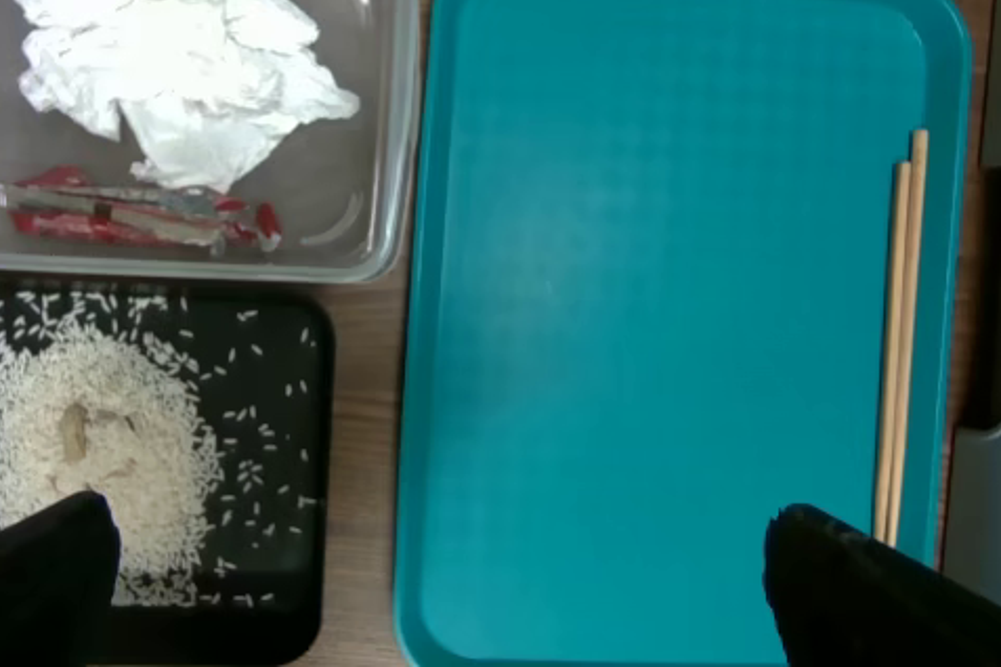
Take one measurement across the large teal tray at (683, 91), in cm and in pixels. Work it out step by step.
Actual span ≈ 30.4 cm
Opposite edges: (413, 294), (948, 335)
Span in the image = √((948 - 413)² + (335 - 294)²) = 537 px
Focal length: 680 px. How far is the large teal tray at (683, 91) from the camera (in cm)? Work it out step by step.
Distance from the camera = focal length · actual span / span in the image = 680 · 30.4 / 537 = 38.5 cm
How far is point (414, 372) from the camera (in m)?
0.366
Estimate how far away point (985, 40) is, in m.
0.398
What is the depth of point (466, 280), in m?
0.374
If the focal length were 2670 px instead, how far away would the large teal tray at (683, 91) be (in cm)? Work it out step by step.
Distance from the camera = focal length · actual span / span in the image = 2670 · 30.4 / 537 = 151.2 cm
